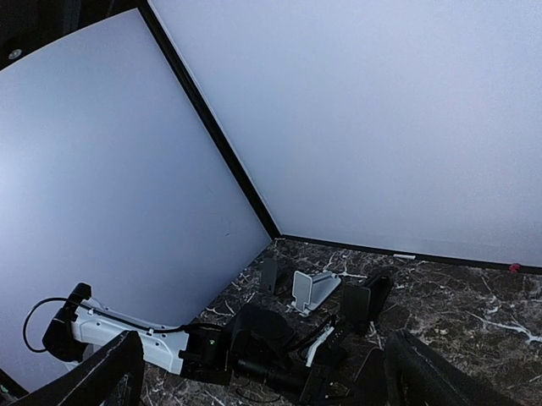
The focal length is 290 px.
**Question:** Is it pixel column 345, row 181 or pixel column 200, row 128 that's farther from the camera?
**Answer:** Pixel column 200, row 128.

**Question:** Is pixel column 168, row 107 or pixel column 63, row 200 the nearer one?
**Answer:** Pixel column 63, row 200.

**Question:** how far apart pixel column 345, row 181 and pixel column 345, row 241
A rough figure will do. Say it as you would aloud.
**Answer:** Two hundred twenty millimetres.

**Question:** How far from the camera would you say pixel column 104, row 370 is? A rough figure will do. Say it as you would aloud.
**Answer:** Sixty-seven millimetres.

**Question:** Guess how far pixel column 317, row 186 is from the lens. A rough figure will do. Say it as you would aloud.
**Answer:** Seven hundred sixty-eight millimetres.

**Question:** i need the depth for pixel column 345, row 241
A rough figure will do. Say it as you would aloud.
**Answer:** Eight hundred twenty-four millimetres.

